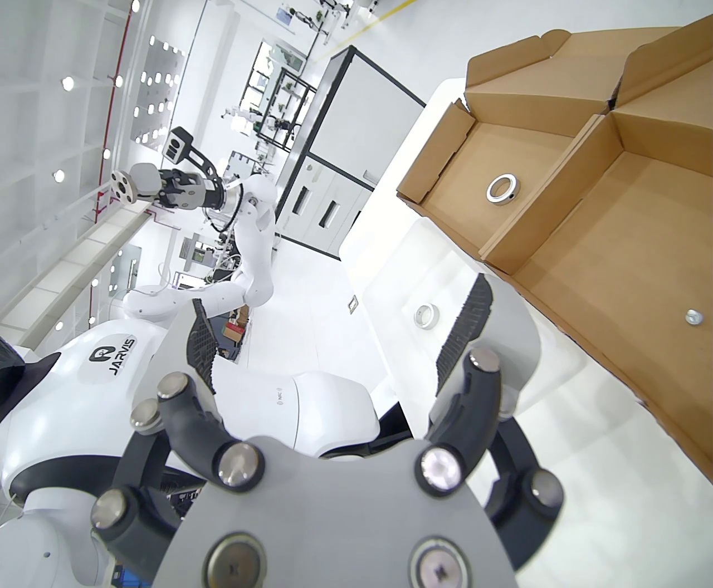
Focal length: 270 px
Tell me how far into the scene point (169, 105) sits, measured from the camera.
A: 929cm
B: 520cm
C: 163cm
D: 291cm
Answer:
B
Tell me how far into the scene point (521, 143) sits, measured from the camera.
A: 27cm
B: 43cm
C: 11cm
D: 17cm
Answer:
B
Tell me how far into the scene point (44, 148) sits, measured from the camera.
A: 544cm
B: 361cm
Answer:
B
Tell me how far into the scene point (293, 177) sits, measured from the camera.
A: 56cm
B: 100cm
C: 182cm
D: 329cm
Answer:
B
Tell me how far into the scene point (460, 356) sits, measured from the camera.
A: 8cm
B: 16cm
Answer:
A
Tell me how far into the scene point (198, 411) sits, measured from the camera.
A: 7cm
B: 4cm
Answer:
A
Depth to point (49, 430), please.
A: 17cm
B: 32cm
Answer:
B
